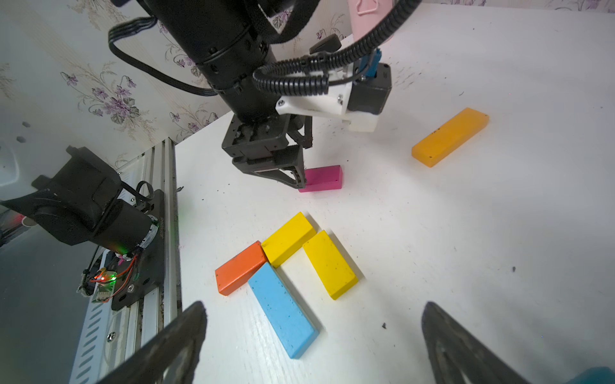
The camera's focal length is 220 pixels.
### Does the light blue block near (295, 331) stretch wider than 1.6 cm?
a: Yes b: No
a

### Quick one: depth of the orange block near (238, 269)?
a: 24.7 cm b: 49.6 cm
a

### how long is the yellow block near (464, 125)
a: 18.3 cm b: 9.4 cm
b

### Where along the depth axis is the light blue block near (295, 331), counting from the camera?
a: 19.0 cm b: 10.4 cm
a

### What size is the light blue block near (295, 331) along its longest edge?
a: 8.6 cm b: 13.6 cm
a

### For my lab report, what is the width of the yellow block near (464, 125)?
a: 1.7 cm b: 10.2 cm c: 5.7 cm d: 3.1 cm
d

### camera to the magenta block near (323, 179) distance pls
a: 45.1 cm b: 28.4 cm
b

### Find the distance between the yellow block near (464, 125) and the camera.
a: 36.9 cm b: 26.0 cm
b

